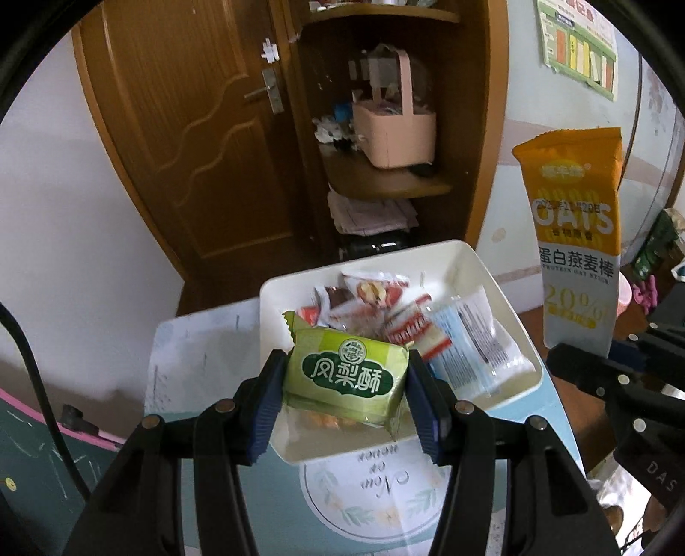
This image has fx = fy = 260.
Tell me the width of the green snack pack in the real world. (in millimetres) Reply in plain English. I'd estimate 51 mm.
What's the as-the-crow-flies distance from the varnished wooden door near (184, 128) to the green snack pack near (345, 377) (millimetres)? Reply in plain English. It's about 1158 mm.
Need the farther of the smooth white plastic tub and the varnished wooden door from the camera. Reply in plain English. I'd go with the varnished wooden door.
Where along the depth axis is the green snack pack, counting from the camera (millimetres)? Reply in plain English. Looks like 106 mm.
